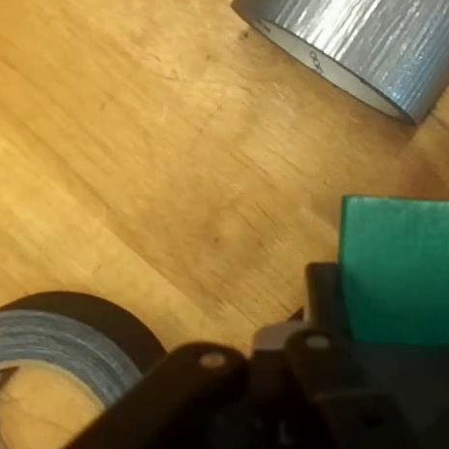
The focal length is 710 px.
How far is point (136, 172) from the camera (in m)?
0.368
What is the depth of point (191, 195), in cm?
36.7
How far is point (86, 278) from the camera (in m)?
0.374
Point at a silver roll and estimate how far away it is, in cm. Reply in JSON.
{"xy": [349, 2], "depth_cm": 26.7}
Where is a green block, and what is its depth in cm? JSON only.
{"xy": [405, 238], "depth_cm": 16.4}
